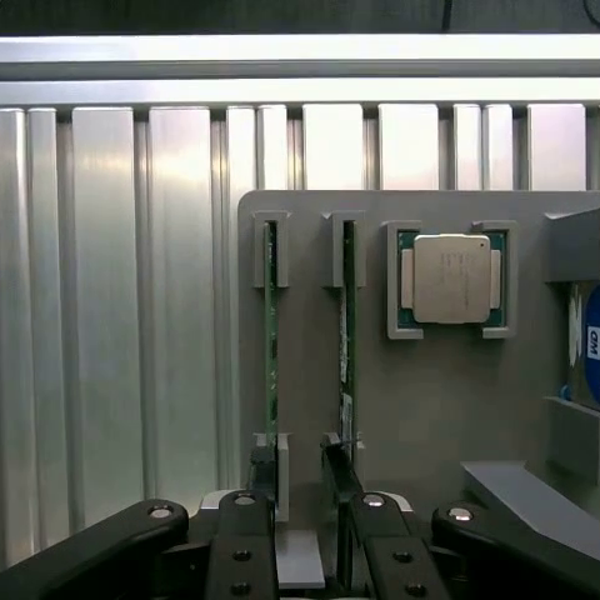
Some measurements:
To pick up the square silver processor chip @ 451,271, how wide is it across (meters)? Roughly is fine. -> 0.04 meters.
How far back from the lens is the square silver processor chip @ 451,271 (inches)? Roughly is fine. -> 9 inches.
